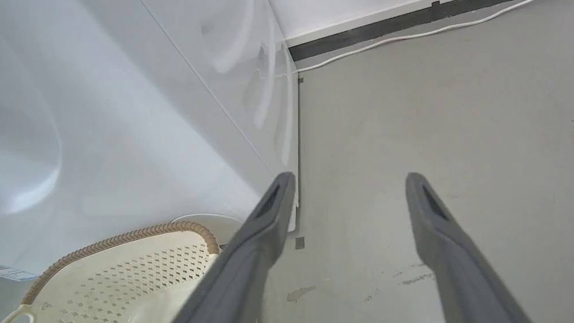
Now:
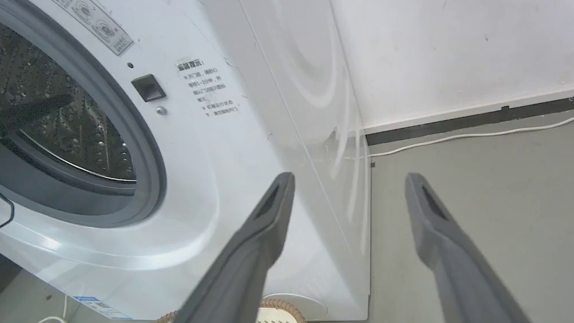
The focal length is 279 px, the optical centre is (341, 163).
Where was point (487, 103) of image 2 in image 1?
out of view
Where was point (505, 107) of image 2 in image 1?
[436, 2]
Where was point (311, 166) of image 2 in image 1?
[168, 37]
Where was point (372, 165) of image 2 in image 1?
[299, 80]
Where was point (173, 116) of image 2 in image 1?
out of view
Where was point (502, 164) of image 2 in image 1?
[432, 64]
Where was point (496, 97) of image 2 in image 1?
out of view
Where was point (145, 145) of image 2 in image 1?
out of view
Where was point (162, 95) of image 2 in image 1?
out of view
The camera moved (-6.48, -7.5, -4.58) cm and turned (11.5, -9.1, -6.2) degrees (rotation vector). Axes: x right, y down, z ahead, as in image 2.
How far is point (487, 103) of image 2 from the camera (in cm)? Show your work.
Same point in image 1: out of view, so can't triangulate
Depth by eye ≈ 76.1 cm
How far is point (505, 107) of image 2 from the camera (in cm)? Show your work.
Same point in image 1: (436, 2)
Lens distortion: small
Without the rotation = (436, 2) rotated by (-11.5, 9.1, 6.2) degrees = (492, 74)
Parallax in y = 74 - 107 = -33 px
Pixels from centre = 74 - 163 = -89 px
Depth = (focal length * move down - pixels from centre * move ahead) / parallax = (279 * (-7.5) - (-89) * (-4.58)) / (-33) = (-2092.5 - 407.62) / (-33) = -2500.12 / (-33) = 75.8 cm
